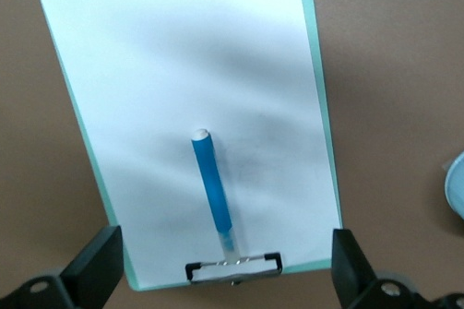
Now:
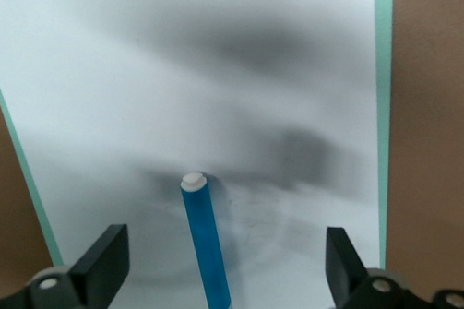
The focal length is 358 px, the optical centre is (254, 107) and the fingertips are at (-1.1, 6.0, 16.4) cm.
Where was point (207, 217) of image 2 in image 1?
[210, 159]
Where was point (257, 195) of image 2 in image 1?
[243, 143]
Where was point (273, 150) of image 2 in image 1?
[251, 115]
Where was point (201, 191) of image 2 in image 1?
[205, 140]
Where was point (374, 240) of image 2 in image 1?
[327, 171]
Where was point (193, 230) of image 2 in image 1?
[202, 170]
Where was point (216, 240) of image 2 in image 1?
[217, 176]
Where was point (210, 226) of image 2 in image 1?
[213, 166]
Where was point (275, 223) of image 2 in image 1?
[257, 163]
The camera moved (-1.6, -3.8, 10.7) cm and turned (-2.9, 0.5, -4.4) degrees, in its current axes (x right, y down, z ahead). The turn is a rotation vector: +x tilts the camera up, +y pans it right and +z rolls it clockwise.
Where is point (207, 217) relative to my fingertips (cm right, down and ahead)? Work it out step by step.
Match in image 1: (210, 159)
Lens distortion: small
With the camera's turn undone = (210, 159) rotated by (2.9, -0.5, 4.4) degrees = (204, 137)
Disparity in y = 137 - 217 = -80 px
Pixels from centre = 137 - 107 = 30 px
Depth = (focal length * move down - pixels from centre * move ahead) / disparity = (358 * (-3.8) - 30 * 10.7) / (-80) = (-1360.4 - 321) / (-80) = -1681.4 / (-80) = 21.0 cm
Right of the camera = (x - centre x) * depth / focal length = (207 - 254) * 21.0 / 358 = -2.8 cm
Down from the camera = (y - centre y) * depth / focal length = (217 - 107) * 21.0 / 358 = 6.5 cm
Offset = (right, down, depth) - fingertips = (-2.8, 6.5, 21.0) - (-1.1, 6.0, 16.4) = (-1.7, 0.5, 4.6) cm
Between the fingers? no
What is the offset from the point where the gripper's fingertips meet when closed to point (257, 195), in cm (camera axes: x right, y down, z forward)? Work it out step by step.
Match in image 1: (243, 143)
Lens distortion: small
With the camera's turn undone = (243, 143) rotated by (2.9, -0.5, 4.4) degrees = (238, 124)
Disparity in y = 124 - 195 = -71 px
Pixels from centre = 124 - 107 = 17 px
Depth = (focal length * move down - pixels from centre * move ahead) / disparity = (358 * (-3.8) - 17 * 10.7) / (-71) = (-1360.4 - 181.9) / (-71) = -1542.3 / (-71) = 21.7 cm
Right of the camera = (x - centre x) * depth / focal length = (257 - 254) * 21.7 / 358 = 0.2 cm
Down from the camera = (y - centre y) * depth / focal length = (195 - 107) * 21.7 / 358 = 5.3 cm
Offset = (right, down, depth) - fingertips = (0.2, 5.3, 21.7) - (-1.1, 6.0, 16.4) = (1.3, -0.7, 5.3) cm
Between the fingers? no
